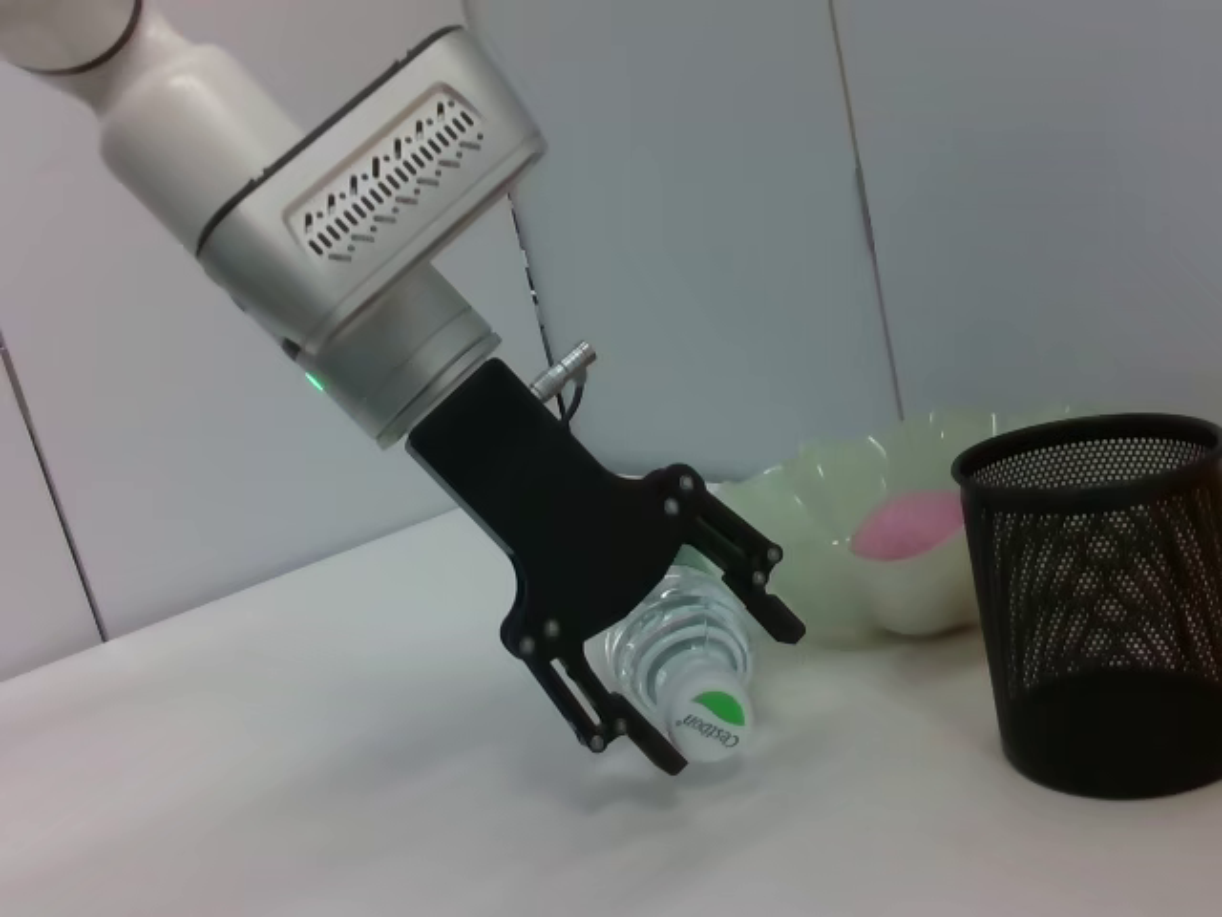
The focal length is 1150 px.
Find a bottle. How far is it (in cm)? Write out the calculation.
Pixel: (680, 650)
Edge pixels: (649, 715), (748, 616)
Apparent size = √((748 - 649)² + (715 - 616)²) = 140 px
Physical size ≈ 5.2 cm
Depth = focal length × physical size / apparent size = 1150 × 5.2 / 140 = 42.7 cm
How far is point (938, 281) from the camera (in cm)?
63.8
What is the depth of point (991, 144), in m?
0.58
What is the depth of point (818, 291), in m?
0.71
